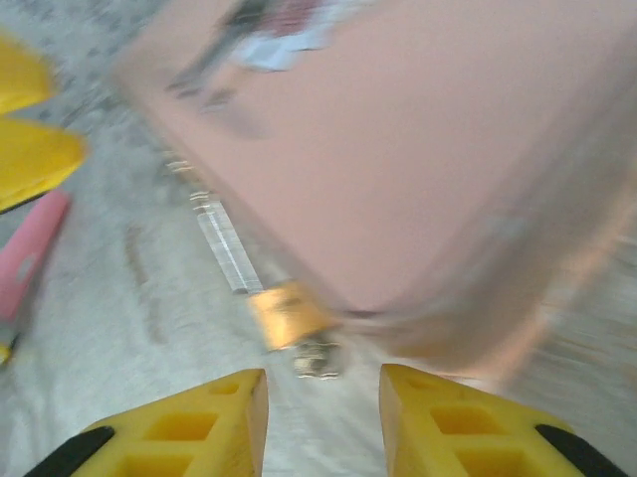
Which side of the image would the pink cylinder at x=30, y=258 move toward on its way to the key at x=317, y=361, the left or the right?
right

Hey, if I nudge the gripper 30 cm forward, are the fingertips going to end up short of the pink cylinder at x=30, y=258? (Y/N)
N

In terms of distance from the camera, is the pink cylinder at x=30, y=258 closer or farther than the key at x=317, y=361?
farther

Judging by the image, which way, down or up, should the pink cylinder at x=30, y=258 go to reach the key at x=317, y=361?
down

